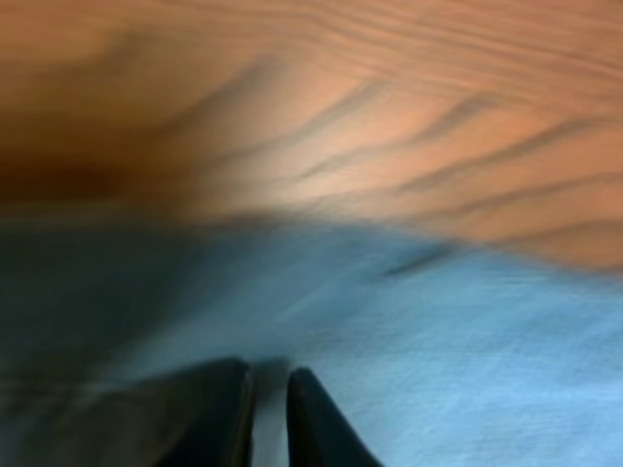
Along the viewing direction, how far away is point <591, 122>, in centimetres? about 13.3 cm
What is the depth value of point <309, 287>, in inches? about 4.6 in
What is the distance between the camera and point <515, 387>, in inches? about 5.2 in
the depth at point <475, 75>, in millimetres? about 123 mm
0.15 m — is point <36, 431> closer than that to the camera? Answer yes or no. yes
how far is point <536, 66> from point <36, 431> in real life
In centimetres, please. about 16.8 cm
